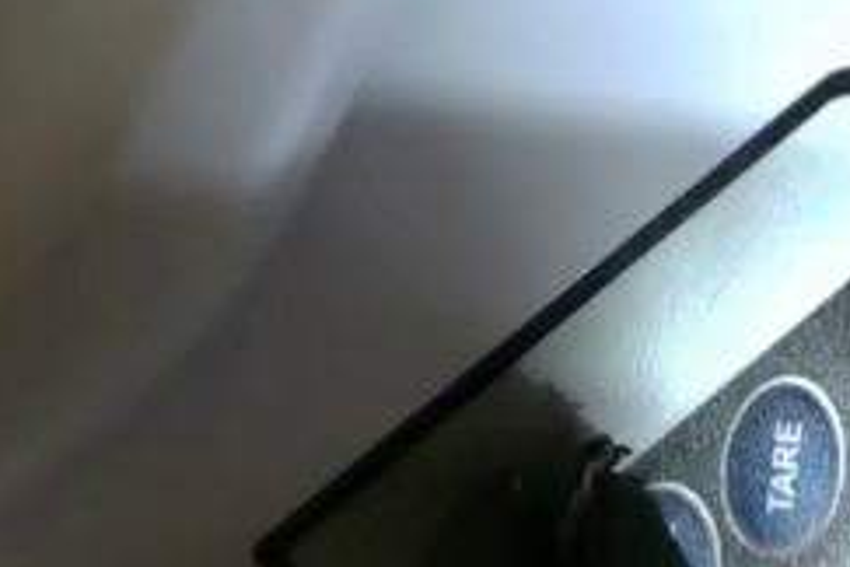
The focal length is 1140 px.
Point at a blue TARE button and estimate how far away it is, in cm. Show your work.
Pixel: (778, 460)
Opposite edges: (785, 379), (785, 554)
Size in the image = 554 − 379 = 175 px
Actual size ≈ 1.5 cm
Distance from the camera = focal length × actual size ÷ size in the image = 1140 × 1.5 ÷ 175 = 9.8 cm
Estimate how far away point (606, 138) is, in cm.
9.9
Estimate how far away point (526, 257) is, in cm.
9.8
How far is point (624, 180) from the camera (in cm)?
9.9
